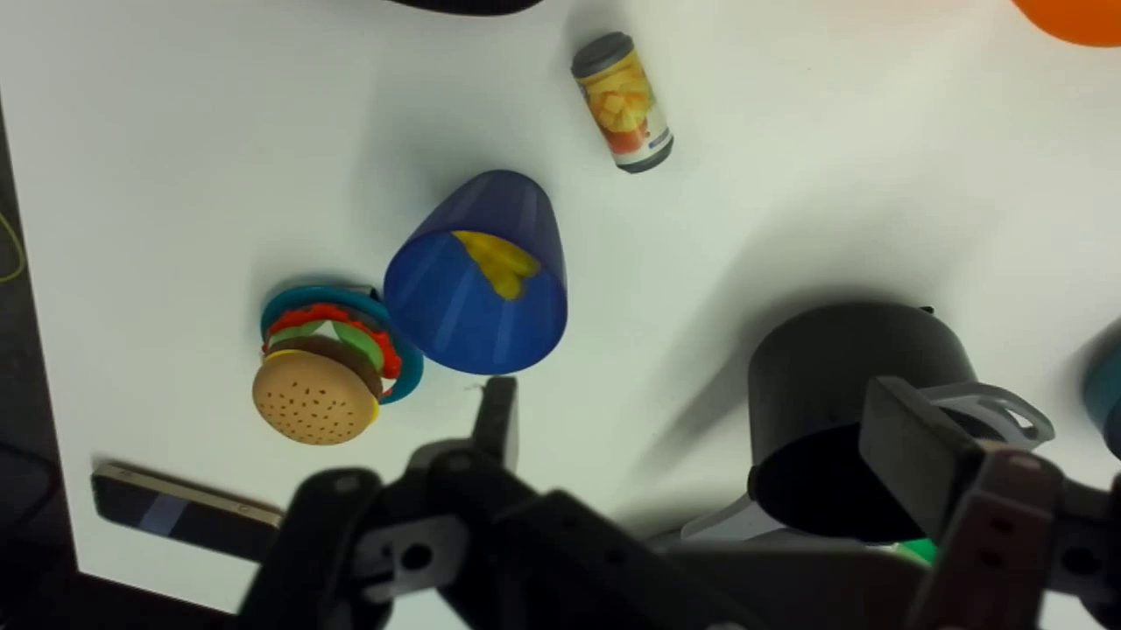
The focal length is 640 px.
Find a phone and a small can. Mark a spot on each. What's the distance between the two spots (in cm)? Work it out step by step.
Phone: at (172, 510), depth: about 50.1 cm
Small can: at (609, 73), depth: about 25.4 cm
Offset in the image plane: about 40.6 cm
Depth offset = 50.1 - 25.4 = 24.7 cm
Straight-line distance = sqrt(offset in the image plane^2 + depth offset^2) = sqrt(40.6^2 + 24.7^2) = 47.5 cm
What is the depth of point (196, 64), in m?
0.291
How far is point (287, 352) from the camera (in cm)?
33.2
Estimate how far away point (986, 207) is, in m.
0.305
